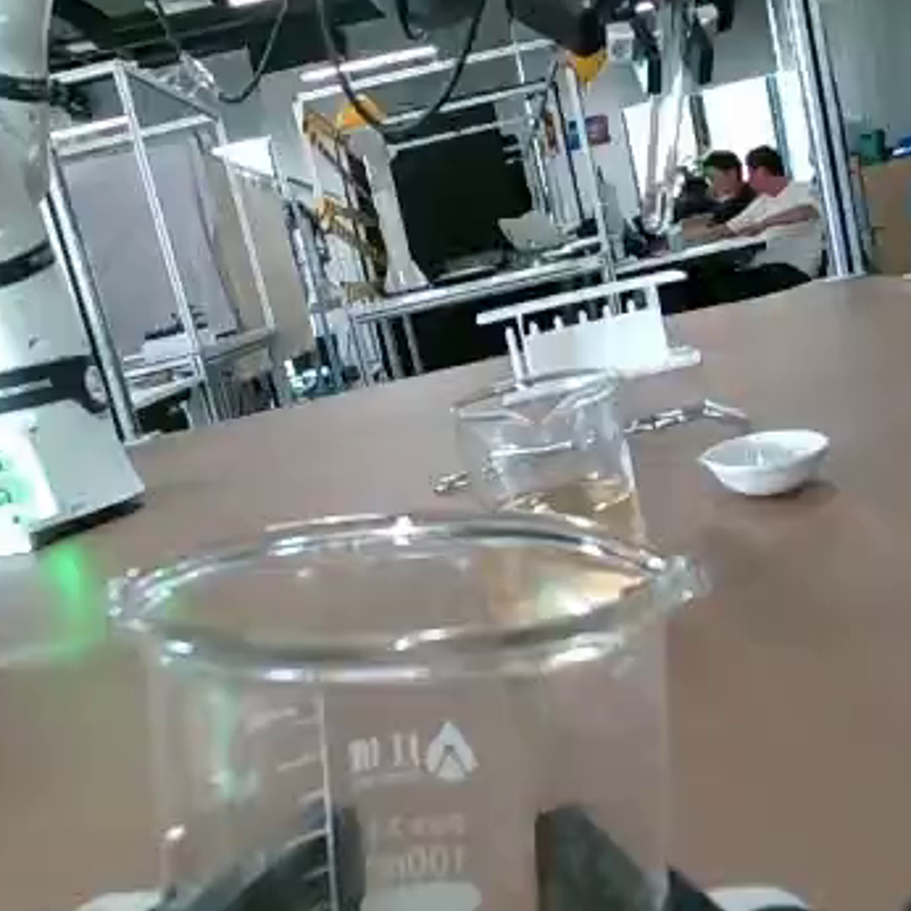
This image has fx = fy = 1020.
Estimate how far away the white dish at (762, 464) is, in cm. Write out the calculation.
Physical size ≈ 5.9 cm
Opposite edges: (713, 470), (825, 456)
Apparent size = √((825 - 713)² + (470 - 456)²) = 113 px
Distance from the camera = focal length · physical size / apparent size = 1020 · 5.9 / 113 = 53.3 cm
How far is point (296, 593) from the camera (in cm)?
13.7
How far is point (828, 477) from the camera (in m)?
0.57
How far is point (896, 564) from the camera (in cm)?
42.2
